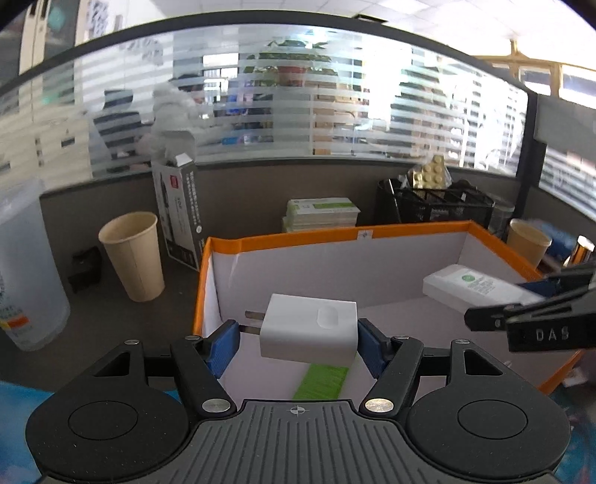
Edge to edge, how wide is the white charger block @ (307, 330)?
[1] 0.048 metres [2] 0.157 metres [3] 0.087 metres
[1]
